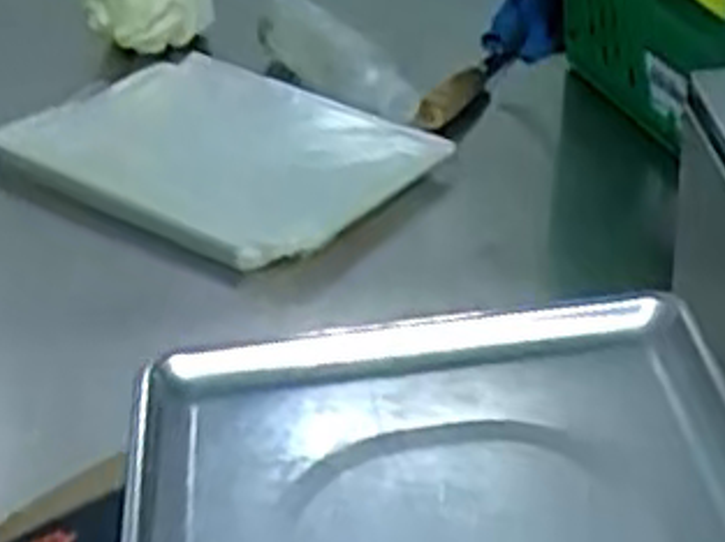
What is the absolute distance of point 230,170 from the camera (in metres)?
0.850

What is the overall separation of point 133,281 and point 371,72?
381 mm

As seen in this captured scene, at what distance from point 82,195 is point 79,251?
0.371m

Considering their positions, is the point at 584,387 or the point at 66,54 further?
the point at 66,54

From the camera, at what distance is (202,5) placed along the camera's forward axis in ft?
3.331

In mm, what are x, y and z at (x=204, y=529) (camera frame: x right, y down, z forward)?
(-56, 93, 491)

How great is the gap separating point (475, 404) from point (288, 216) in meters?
0.289

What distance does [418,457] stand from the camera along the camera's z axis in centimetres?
51.8

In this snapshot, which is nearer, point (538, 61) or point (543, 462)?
point (543, 462)

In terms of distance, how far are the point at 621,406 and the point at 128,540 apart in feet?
0.637

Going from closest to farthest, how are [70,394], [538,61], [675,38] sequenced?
[675,38] < [538,61] < [70,394]

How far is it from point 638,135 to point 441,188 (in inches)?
5.70

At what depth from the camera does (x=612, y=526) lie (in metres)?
0.484

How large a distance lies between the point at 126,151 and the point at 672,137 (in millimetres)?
360

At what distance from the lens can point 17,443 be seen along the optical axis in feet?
4.436

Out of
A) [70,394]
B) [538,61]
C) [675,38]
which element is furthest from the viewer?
[70,394]

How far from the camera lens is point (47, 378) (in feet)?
4.280

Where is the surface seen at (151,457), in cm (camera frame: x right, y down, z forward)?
(-8.1, 7.2, 52.7)

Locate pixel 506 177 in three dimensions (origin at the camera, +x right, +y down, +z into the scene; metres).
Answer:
(0.110, -0.072, 1.010)

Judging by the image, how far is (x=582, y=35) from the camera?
37.53 inches

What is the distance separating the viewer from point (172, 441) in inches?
20.90

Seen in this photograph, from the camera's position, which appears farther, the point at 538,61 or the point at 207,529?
the point at 538,61

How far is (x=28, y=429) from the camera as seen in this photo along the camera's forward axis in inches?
52.63
